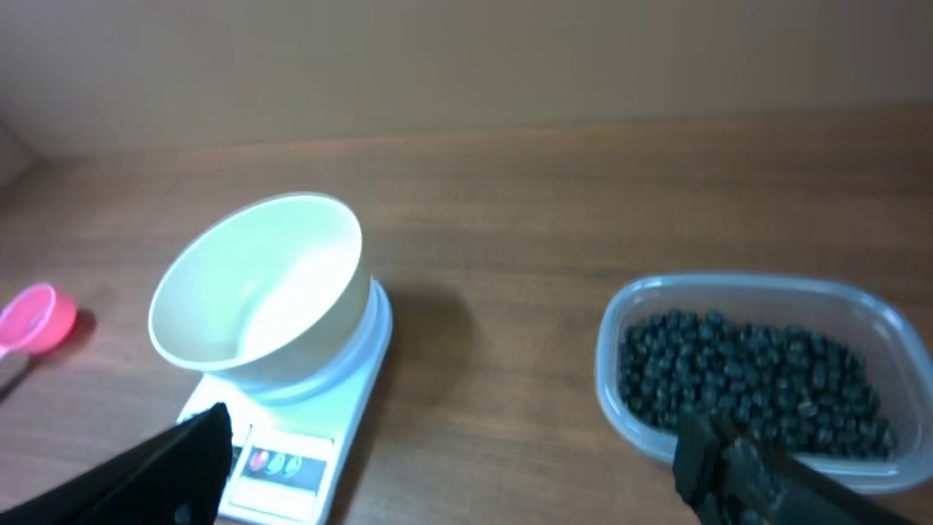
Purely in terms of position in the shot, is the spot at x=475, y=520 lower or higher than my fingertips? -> Lower
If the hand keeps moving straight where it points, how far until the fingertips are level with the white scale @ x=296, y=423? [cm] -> 19.7 cm
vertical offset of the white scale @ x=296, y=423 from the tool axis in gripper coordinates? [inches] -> Down 7.3 in
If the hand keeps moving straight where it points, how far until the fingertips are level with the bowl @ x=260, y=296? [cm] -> 30.0 cm
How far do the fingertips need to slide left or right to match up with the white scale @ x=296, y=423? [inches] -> Left 4.9 in
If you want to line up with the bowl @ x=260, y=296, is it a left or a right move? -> Left
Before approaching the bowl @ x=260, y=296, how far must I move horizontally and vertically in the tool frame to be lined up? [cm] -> Left 18.4 cm and down 13.4 cm
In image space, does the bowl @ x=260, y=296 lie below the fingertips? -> No
